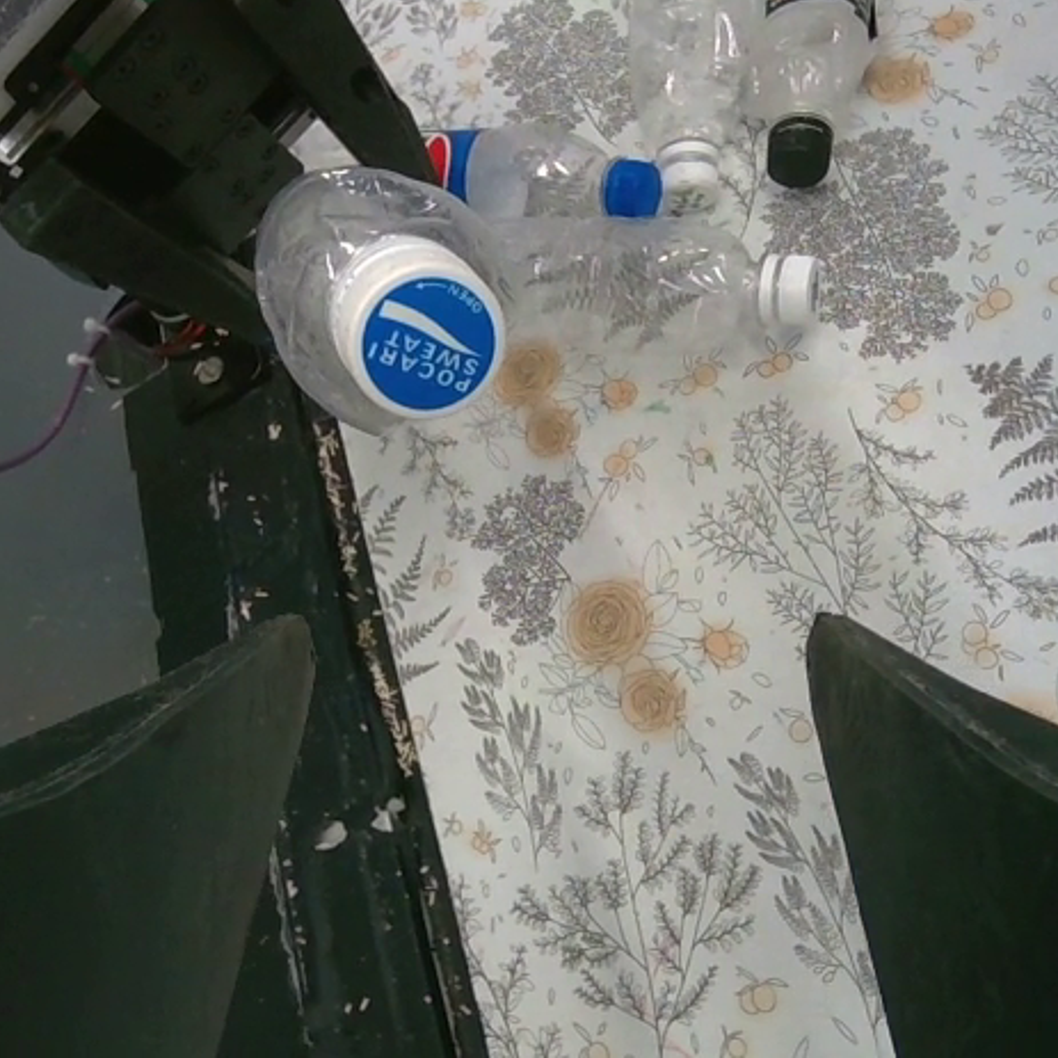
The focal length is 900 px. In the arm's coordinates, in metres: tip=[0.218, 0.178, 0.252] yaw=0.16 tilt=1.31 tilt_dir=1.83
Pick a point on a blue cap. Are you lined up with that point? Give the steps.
Blue cap: at (629, 183)
Where the gripper would land if lowered vertically: (787, 798)
Offset right in the picture ≈ -0.039 m
Offset up in the picture ≈ 0.284 m
Picture right, in the arm's axes = (cos(yaw), sin(yaw)) = (cos(0.16), sin(0.16)) = (0.987, 0.159)
Picture up, in the arm's axes = (-sin(yaw), cos(yaw)) = (-0.159, 0.987)
Move = offset right × picture right + offset up × picture up = -0.039 × (0.987, 0.159) + 0.284 × (-0.159, 0.987) = (-0.084, 0.274) m
Target = tip + move = (0.218, 0.178) + (-0.084, 0.274) = (0.134, 0.452) m
Distance to move = √((-0.084)² + 0.274²) = 0.287 m
Lined up (within 0.02 m)? 0.287 ≥ 0.02, so no
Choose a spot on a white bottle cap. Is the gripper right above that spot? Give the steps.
White bottle cap: at (417, 321)
Where the gripper would land if lowered vertically: (787, 798)
Offset right in the picture ≈ -0.018 m
Offset up in the picture ≈ 0.053 m
Picture right, in the arm's axes = (cos(yaw), sin(yaw)) = (cos(0.16), sin(0.16)) = (0.987, 0.159)
Picture up, in the arm's axes = (-sin(yaw), cos(yaw)) = (-0.159, 0.987)
Move = offset right × picture right + offset up × picture up = -0.018 × (0.987, 0.159) + 0.053 × (-0.159, 0.987) = (-0.026, 0.049) m
Target = tip + move = (0.218, 0.178) + (-0.026, 0.049) = (0.192, 0.227) m
Distance to move = √((-0.026)² + 0.049²) = 0.055 m
Lined up (within 0.02 m)? 0.055 ≥ 0.02, so no
